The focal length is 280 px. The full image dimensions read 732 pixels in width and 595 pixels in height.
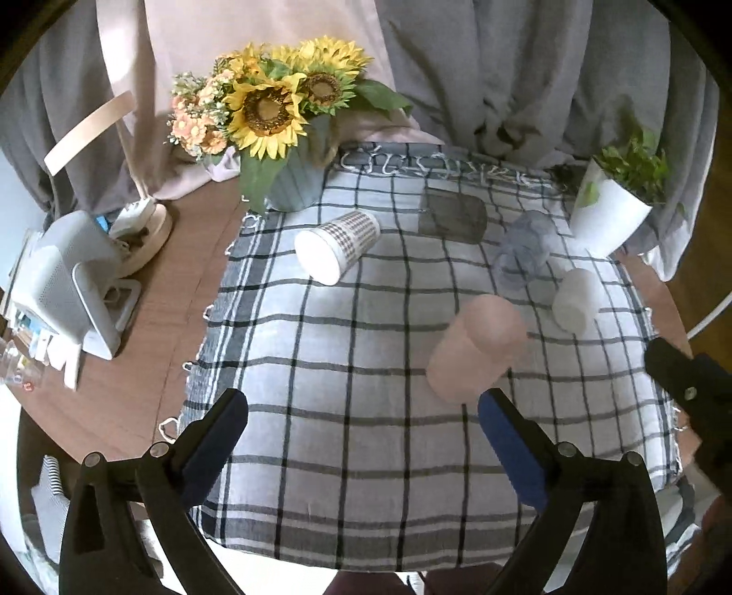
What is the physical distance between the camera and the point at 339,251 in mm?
302

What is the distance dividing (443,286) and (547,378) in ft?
0.574

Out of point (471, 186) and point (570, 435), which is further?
point (471, 186)

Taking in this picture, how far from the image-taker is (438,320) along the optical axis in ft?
1.036

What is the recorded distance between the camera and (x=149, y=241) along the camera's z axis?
1.214ft

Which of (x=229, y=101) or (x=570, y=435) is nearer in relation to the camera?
(x=229, y=101)

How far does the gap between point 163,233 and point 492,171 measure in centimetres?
62.0

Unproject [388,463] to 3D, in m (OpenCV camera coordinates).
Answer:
(0.024, 0.143, 0.236)

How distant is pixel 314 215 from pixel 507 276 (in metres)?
0.294

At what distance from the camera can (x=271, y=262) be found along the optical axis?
36.6 centimetres

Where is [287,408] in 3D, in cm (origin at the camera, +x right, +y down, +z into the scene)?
(-7.6, 9.8, 26.5)

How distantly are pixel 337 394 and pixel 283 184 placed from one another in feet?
0.972

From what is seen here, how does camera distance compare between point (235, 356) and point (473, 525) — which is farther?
point (235, 356)

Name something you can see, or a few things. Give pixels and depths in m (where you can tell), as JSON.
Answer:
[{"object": "wooden table", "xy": [174, 293], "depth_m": 0.350}, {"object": "checked tablecloth", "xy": [366, 457], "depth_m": 0.239}, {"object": "pink cup", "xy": [476, 352], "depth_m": 0.189}, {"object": "white appliance", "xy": [68, 288]}, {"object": "sunflower vase", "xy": [283, 137], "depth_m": 0.241}]

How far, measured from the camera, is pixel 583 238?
380 millimetres

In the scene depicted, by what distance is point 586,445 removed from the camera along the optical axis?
0.730 feet

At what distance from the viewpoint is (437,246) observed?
1.235 feet

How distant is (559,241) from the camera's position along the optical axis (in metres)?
0.391
